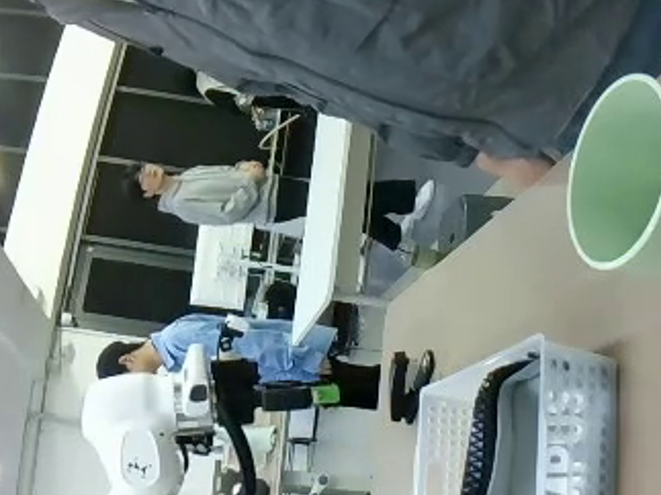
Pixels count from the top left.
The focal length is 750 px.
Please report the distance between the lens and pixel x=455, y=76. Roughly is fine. around 65 centimetres
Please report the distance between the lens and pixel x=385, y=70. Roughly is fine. around 65 centimetres
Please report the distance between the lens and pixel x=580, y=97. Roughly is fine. around 66 centimetres
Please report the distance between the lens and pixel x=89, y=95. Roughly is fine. around 509 centimetres
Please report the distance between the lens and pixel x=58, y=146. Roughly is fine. around 511 centimetres
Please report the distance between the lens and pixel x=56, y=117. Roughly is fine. around 509 centimetres
